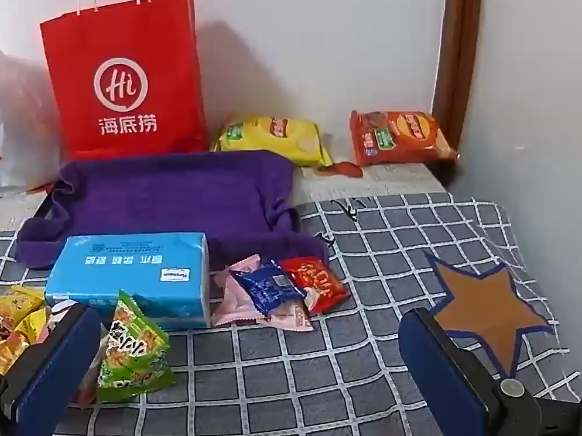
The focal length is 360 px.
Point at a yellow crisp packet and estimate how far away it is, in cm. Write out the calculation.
Location: (295, 138)
Edges: (224, 129), (323, 147)
Size in the image = sqrt((323 - 224)^2 + (147 - 129)^2) = 101 px
True size ≈ 16.3 cm
Depth = focal length * true size / size in the image = 360 * 16.3 / 101 = 58.1 cm
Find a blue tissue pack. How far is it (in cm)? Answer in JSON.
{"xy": [161, 268], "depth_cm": 31.8}
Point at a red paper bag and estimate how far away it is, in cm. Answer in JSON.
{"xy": [123, 65], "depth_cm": 46.3}
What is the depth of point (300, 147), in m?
0.563
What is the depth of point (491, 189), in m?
0.540
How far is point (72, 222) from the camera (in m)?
0.460
